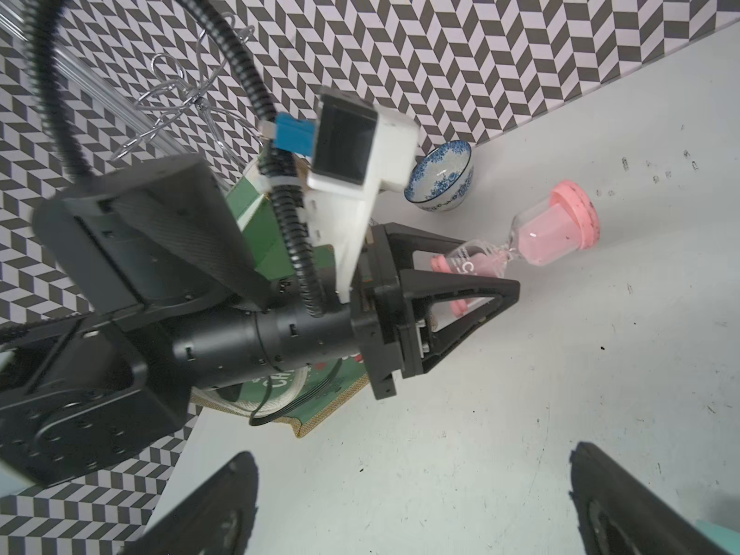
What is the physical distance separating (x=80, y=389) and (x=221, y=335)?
0.189 feet

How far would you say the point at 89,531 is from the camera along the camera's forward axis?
588 mm

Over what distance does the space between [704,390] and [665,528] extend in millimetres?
235

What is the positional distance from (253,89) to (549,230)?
17.3cm

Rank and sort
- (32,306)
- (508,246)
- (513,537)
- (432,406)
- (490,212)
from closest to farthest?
(508,246) < (513,537) < (432,406) < (490,212) < (32,306)

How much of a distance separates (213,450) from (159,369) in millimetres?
478

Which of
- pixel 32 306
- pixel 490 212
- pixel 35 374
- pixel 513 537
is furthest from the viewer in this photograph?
pixel 32 306

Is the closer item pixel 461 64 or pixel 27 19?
pixel 27 19

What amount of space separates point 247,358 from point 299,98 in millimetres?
564

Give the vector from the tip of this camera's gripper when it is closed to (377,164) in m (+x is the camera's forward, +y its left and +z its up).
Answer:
(0.050, 0.004, 0.102)

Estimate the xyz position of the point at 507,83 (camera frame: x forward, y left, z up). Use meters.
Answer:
(0.471, -0.215, 0.279)

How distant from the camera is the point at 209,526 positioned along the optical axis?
0.243 ft

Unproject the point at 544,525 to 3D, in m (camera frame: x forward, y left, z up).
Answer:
(0.216, -0.132, -0.175)

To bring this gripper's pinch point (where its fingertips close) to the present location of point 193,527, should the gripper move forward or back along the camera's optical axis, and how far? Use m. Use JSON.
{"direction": "back", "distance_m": 0.024}

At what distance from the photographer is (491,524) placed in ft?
0.777

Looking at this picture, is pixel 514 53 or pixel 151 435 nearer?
pixel 151 435

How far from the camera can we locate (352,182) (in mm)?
145

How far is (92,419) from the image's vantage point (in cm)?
14.7

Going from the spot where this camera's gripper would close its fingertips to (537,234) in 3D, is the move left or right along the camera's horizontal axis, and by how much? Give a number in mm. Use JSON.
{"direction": "right", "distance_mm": 99}

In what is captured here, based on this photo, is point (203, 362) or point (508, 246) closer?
point (203, 362)

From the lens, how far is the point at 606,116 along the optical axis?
15.66 inches

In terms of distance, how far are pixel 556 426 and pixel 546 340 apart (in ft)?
0.247

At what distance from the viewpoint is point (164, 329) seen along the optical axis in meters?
0.175

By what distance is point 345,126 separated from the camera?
13.7cm

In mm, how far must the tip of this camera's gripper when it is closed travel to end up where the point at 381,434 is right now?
281

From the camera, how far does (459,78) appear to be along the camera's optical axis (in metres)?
0.489

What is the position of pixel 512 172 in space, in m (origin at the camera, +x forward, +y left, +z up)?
(0.450, -0.216, 0.146)
